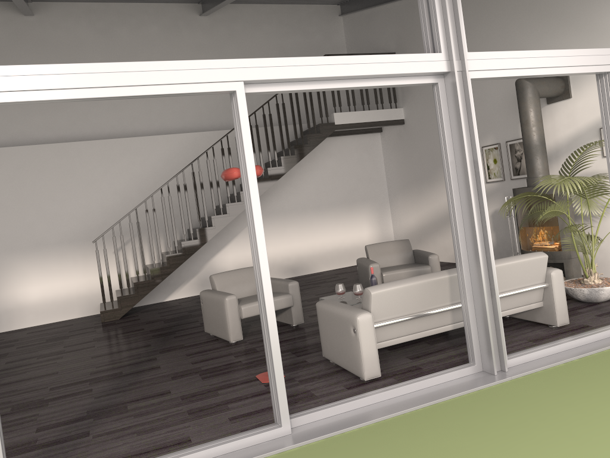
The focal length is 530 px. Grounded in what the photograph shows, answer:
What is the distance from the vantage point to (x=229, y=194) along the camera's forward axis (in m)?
9.04

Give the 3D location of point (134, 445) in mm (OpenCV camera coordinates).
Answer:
(-1123, 1556, 3474)

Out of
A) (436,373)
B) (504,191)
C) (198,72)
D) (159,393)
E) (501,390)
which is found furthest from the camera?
(504,191)

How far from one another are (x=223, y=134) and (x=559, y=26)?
589 cm

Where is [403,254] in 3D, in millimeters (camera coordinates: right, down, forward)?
(1388, 644, 7434)

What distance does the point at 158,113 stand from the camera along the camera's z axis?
10606 millimetres

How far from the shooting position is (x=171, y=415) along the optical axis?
3916 millimetres

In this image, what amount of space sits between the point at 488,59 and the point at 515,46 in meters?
4.08

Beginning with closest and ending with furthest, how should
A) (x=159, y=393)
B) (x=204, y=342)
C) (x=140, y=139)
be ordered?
(x=159, y=393)
(x=204, y=342)
(x=140, y=139)

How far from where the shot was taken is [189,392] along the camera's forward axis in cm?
439

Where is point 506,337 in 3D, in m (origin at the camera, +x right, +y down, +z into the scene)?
(1.79, 1.15, 4.69)

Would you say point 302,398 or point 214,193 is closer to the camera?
point 302,398

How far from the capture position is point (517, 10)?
736 cm

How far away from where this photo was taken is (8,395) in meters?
4.99

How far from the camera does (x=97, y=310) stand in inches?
360

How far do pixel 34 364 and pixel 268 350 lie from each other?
409 cm

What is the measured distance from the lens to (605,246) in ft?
21.5

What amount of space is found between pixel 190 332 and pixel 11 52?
6673 millimetres

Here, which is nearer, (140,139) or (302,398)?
(302,398)

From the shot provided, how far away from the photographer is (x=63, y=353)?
6.47 m

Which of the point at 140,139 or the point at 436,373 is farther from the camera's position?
the point at 140,139

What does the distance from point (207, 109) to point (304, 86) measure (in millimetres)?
7858

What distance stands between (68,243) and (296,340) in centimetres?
529
